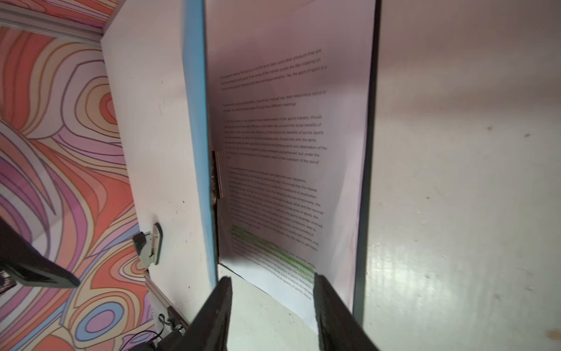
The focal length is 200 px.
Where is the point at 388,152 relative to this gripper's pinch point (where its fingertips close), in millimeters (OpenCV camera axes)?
(93, -67, 57)

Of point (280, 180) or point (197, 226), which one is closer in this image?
point (280, 180)

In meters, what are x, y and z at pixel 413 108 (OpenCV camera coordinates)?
(0.100, -0.043, 0.137)

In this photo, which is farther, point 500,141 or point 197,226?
point 197,226

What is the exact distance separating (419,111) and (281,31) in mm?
138

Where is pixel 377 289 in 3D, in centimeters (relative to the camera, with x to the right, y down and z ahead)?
(9.8, 9.7, 17.6)

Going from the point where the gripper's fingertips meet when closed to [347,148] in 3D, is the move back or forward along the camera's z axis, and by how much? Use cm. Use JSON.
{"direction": "forward", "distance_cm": 7.6}

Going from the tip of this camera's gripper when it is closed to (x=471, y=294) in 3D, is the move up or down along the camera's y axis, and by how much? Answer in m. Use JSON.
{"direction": "down", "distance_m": 0.026}

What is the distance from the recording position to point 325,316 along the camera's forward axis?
0.07 m

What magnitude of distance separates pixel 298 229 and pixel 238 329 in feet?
0.84

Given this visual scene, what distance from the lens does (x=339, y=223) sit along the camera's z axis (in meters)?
0.19

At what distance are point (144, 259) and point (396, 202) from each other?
0.62 metres

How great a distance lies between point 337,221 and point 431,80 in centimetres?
12.4

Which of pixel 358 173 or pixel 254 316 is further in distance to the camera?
pixel 254 316

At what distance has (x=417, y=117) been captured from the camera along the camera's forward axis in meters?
0.14

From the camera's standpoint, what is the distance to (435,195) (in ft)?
0.45

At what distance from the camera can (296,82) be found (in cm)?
18.9

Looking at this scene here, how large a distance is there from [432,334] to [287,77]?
0.785 ft

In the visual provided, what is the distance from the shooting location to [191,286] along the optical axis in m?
0.45

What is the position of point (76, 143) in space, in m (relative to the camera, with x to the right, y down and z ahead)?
(-0.555, -0.086, 0.567)

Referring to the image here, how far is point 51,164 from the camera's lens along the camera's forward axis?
53.3 centimetres

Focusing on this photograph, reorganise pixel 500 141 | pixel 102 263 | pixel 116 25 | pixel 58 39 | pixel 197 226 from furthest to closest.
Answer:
pixel 102 263 → pixel 58 39 → pixel 116 25 → pixel 197 226 → pixel 500 141

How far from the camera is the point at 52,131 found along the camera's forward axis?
0.53 m

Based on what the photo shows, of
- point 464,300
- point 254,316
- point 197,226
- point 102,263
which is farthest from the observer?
point 102,263

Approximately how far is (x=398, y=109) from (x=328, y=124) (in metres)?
0.05

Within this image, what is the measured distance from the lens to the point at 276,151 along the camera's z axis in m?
0.22

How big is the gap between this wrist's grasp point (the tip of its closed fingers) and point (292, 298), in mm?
184
